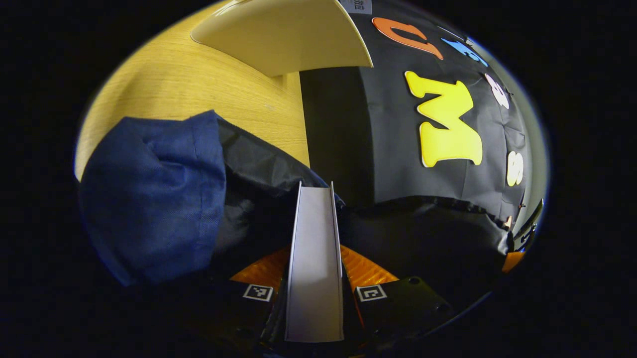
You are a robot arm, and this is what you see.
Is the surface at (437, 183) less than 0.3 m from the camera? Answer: No
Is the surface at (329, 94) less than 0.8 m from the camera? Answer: Yes
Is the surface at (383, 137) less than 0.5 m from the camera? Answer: Yes
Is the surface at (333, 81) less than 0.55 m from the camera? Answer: Yes
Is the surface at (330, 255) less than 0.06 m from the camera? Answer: No
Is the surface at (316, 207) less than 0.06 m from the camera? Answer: No
